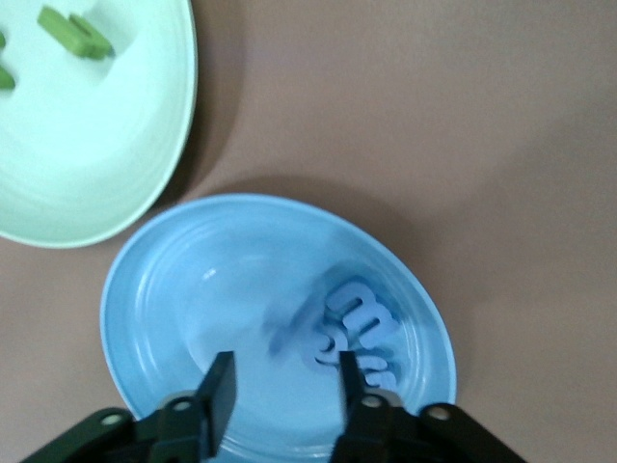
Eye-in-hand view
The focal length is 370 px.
Estimate the camera's range to the spot at (517, 413). (Unit: cm) A rough figure will do. Reply in plain English.
The estimated depth of the spot at (517, 413) from the camera is 21cm.

What's the camera's distance to the blurred blue letter at (336, 340) in cm? A rough figure will do. Reply in plain English.
The range from the camera to the blurred blue letter at (336, 340) is 21cm.

what's the real distance the blue plate at (193, 288) to the spot at (255, 187)
(Unit: cm) A rough figure will do. Reply in plain English.
The direct distance between the blue plate at (193, 288) and the spot at (255, 187) works out to 7cm.

